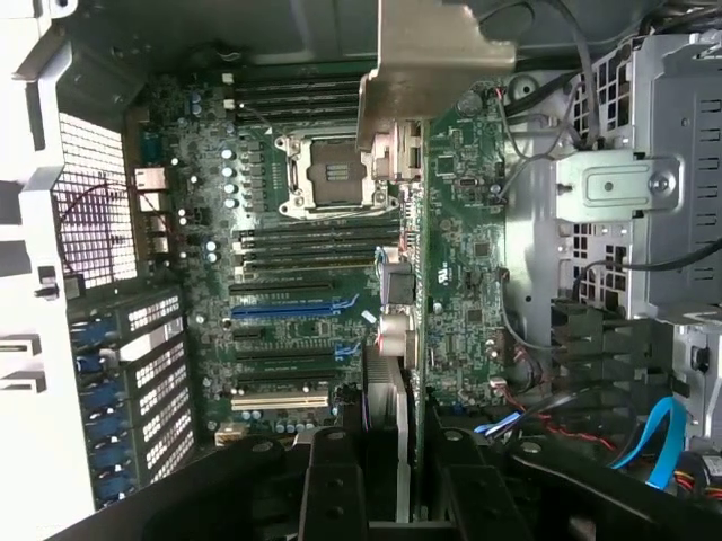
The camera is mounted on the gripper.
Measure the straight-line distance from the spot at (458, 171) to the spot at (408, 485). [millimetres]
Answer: 313 mm or so.
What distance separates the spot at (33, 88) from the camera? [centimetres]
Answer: Close to 24.6 cm.
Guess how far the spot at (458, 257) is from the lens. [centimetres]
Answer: That's 39.0 cm.
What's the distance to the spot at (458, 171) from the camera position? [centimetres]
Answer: That's 38.2 cm.
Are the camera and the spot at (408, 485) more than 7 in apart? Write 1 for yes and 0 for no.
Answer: 0
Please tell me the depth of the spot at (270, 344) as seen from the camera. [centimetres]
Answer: It's 40.1 cm away.
